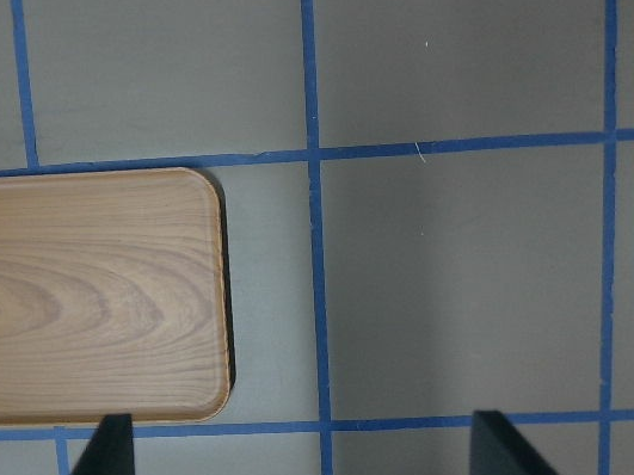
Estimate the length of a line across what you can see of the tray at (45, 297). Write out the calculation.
Actual size ≈ 22.7 cm
Edge pixels: (44, 175), (57, 423)
Apparent size = √((57 - 44)² + (423 - 175)²) = 248 px
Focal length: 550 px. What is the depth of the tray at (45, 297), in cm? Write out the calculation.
Distance from the camera = focal length · actual size / apparent size = 550 · 22.7 / 248 = 50.3 cm
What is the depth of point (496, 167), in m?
0.463
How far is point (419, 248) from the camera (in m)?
0.475
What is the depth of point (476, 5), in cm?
44.9
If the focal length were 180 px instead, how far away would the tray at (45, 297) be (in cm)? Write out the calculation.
Distance from the camera = focal length · actual size / apparent size = 180 · 22.7 / 248 = 16.5 cm
